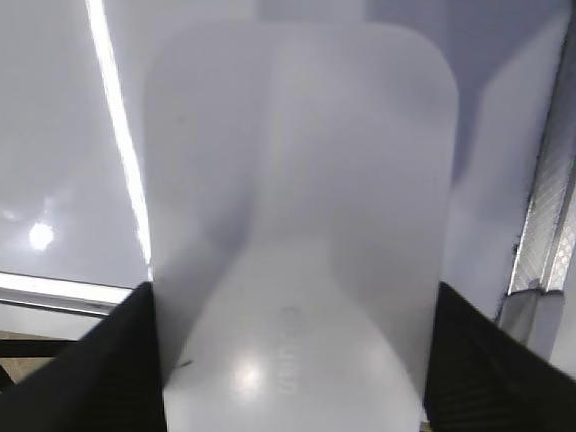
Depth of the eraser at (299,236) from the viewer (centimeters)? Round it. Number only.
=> 10
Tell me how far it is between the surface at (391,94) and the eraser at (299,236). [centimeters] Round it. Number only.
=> 3
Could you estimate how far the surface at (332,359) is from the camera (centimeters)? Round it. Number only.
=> 11
